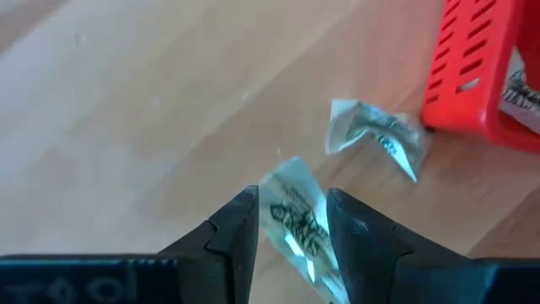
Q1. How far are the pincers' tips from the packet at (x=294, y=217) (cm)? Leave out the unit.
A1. 2.1

